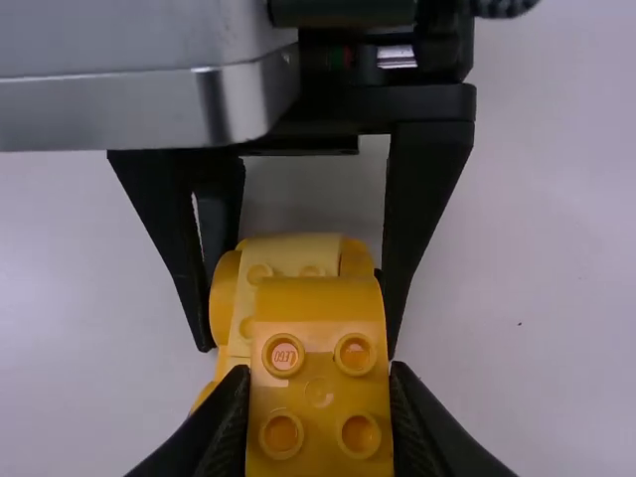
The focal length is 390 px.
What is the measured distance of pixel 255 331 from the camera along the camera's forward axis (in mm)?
92

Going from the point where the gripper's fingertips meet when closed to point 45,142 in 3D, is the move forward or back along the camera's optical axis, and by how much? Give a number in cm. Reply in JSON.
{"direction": "back", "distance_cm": 4.0}

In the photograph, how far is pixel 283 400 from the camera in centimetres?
8.5

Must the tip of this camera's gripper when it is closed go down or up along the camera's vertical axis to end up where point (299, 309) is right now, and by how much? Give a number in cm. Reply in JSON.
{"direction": "up", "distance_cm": 1.9}

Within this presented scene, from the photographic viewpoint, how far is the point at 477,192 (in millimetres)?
181

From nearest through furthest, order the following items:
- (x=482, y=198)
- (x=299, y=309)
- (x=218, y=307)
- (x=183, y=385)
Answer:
(x=299, y=309), (x=218, y=307), (x=183, y=385), (x=482, y=198)

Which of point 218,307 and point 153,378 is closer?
point 218,307

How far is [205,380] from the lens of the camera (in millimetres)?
151

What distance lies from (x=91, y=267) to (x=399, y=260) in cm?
13.6

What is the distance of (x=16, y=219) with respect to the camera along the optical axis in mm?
181

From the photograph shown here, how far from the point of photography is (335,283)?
0.102 metres

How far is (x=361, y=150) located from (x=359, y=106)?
3.85 inches

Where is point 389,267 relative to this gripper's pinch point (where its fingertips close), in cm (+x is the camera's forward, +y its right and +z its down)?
(2.0, 2.0, -2.8)

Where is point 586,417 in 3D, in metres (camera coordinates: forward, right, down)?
(0.142, 0.099, 0.064)

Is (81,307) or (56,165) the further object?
(56,165)

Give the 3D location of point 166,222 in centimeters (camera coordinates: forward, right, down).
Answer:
(11.8, -4.6, -0.6)

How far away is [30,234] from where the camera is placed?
0.177 m

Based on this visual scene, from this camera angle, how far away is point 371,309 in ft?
0.310

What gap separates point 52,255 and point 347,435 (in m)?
0.158

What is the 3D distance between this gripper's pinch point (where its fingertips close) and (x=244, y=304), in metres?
0.035

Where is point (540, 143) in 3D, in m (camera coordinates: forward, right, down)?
(0.191, 0.109, -0.049)

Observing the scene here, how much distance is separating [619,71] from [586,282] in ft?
0.424

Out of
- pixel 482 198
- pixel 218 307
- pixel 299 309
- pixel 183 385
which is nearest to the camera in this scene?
pixel 299 309

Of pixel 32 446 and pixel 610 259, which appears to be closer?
pixel 32 446

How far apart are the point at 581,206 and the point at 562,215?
0.011 m

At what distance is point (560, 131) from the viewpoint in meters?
0.194
